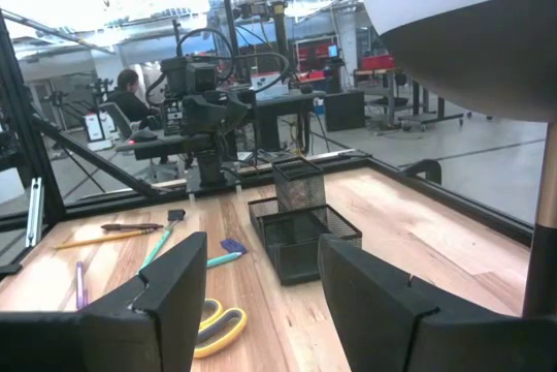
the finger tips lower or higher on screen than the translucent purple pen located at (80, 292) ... higher
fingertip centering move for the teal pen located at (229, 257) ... left by 1.4 cm and down by 20.8 cm
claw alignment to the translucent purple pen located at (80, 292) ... left by 21.8 cm and down by 24.0 cm
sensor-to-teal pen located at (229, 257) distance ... 48.2 cm
